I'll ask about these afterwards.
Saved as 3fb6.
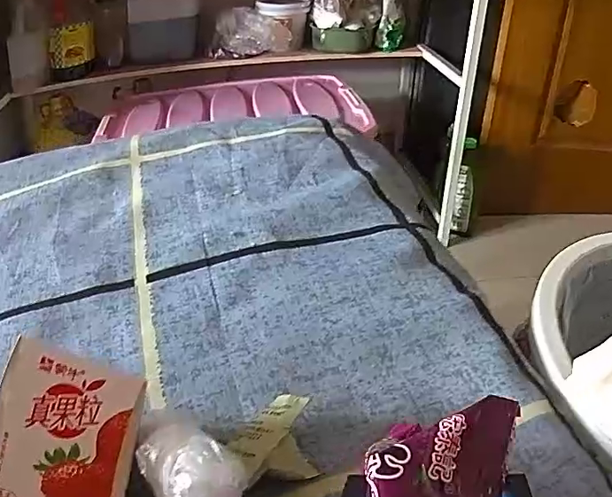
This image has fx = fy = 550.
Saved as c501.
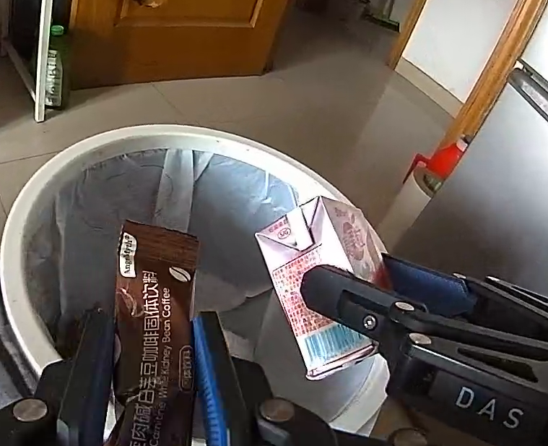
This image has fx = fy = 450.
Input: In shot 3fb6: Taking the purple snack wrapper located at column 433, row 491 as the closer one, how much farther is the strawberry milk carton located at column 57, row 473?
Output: Approx. 50 millimeters
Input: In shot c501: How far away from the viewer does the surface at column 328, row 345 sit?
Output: Approx. 178 millimeters
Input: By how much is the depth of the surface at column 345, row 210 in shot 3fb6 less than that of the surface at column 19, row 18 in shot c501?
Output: 697 millimeters
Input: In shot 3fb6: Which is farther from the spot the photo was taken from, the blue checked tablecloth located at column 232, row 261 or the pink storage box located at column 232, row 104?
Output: The pink storage box
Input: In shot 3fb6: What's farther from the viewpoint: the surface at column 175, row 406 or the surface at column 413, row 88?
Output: The surface at column 413, row 88
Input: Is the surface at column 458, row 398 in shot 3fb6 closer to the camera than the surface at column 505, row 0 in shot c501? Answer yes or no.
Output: Yes
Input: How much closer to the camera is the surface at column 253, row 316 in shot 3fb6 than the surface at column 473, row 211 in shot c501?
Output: 414 millimeters
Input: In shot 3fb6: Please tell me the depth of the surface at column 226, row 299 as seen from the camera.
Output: Approx. 277 millimeters
